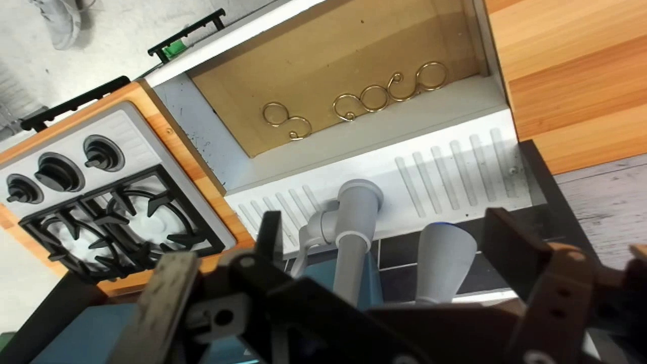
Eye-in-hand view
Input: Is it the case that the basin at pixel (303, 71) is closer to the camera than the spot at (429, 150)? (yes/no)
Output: no
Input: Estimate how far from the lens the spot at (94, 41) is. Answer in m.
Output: 0.990
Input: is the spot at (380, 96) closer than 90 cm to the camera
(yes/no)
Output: yes
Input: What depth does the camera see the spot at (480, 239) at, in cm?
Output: 37.4
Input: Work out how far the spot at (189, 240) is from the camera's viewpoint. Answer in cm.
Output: 47.5
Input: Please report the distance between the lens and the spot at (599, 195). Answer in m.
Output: 0.317
